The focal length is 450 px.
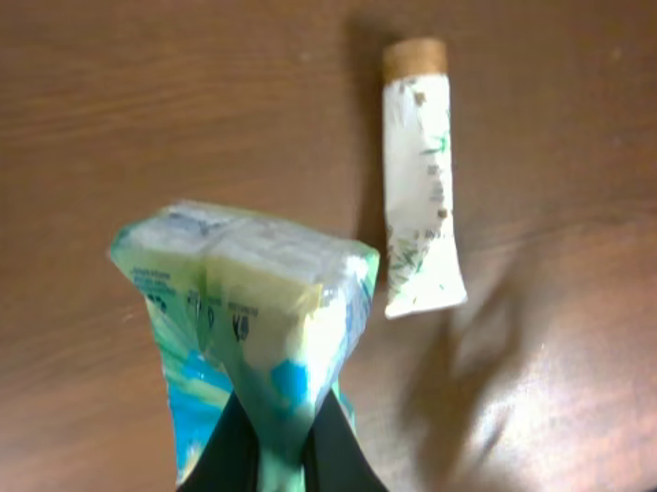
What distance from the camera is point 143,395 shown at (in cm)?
33.3

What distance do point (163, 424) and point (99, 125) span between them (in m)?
0.235

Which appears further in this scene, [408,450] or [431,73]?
[408,450]

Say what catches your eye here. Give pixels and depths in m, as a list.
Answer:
- teal-and-white packet [259,295]: 0.071 m

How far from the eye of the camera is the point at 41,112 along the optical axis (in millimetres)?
292

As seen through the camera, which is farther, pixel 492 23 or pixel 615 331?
pixel 615 331

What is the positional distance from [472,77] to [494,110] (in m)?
0.036

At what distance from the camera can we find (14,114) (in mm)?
286

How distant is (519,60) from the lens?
41.6cm

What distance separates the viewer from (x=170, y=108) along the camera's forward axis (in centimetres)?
32.0

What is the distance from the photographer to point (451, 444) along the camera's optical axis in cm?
43.4

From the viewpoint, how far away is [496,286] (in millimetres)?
432

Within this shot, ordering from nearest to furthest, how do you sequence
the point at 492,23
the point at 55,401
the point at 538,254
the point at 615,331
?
the point at 55,401, the point at 492,23, the point at 538,254, the point at 615,331

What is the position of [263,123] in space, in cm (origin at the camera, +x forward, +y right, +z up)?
(34.4, -5.1, 9.6)

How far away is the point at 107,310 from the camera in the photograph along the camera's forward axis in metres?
0.319

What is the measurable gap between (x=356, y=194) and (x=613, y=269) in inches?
11.55

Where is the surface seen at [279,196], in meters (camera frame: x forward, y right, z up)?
(0.354, -0.040, 0.040)

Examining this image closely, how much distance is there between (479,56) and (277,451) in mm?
410
